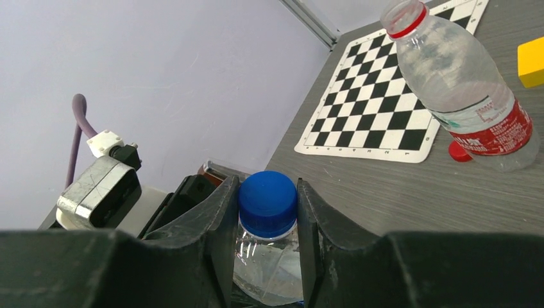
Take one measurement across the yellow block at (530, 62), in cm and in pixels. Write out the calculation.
Actual size: about 5.5 cm
Edge pixels: (530, 41), (530, 86)
Apparent size = 86 - 41 = 45 px
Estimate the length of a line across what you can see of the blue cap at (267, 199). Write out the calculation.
Actual size: about 3.2 cm
Edge pixels: (267, 171), (267, 237)
Apparent size = 237 - 171 = 66 px
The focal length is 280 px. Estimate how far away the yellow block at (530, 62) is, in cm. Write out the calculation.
Distance from the camera = focal length * actual size / apparent size = 280 * 5.5 / 45 = 34.2 cm
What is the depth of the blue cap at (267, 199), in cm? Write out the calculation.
Distance from the camera = focal length * actual size / apparent size = 280 * 3.2 / 66 = 13.6 cm
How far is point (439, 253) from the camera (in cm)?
3.2
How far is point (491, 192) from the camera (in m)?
0.303
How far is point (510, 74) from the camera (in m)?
0.352
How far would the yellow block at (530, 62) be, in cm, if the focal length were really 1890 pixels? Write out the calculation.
Distance from the camera = focal length * actual size / apparent size = 1890 * 5.5 / 45 = 231.0 cm
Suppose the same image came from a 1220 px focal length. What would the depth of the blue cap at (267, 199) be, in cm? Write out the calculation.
Distance from the camera = focal length * actual size / apparent size = 1220 * 3.2 / 66 = 59.2 cm
